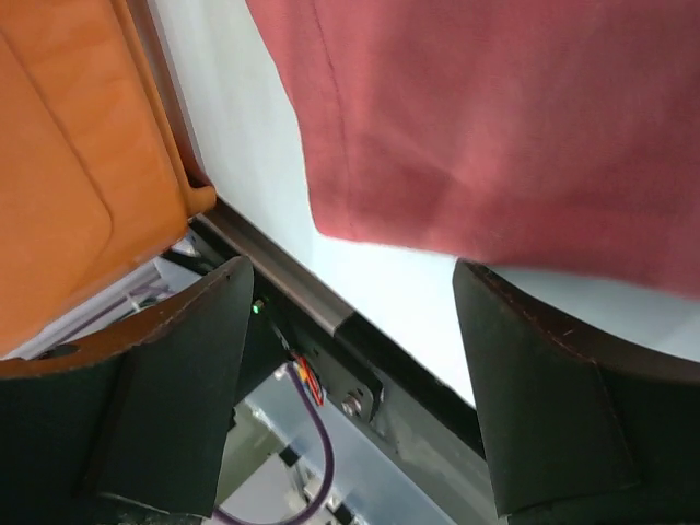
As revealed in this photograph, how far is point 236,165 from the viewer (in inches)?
9.74

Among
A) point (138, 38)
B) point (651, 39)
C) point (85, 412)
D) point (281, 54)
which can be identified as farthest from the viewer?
point (138, 38)

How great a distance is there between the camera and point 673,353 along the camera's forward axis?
4.63 inches

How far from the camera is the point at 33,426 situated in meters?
0.06

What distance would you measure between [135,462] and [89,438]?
0.045 feet

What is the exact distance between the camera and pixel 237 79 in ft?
0.66

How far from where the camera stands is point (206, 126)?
250 mm

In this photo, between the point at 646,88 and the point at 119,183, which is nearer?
the point at 646,88

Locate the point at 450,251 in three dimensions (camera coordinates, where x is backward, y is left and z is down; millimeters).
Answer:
(-154, -34, -4)

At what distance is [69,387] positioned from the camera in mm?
60

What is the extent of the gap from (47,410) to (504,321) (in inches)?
3.67

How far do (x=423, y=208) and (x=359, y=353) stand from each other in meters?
0.12

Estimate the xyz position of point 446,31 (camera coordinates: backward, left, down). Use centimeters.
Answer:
(-11.4, -2.5, -6.2)

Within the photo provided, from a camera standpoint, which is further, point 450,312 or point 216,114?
point 216,114

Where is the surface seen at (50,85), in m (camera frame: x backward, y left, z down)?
(-0.190, 0.135, -0.078)

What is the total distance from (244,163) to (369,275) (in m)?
0.10

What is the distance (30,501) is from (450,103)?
0.12 metres

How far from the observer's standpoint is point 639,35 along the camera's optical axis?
3.41 inches

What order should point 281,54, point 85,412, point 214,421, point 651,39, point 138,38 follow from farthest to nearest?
point 138,38, point 281,54, point 214,421, point 651,39, point 85,412

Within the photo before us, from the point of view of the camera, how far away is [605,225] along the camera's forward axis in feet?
0.37

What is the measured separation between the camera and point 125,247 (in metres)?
0.26

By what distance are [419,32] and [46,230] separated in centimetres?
20.5
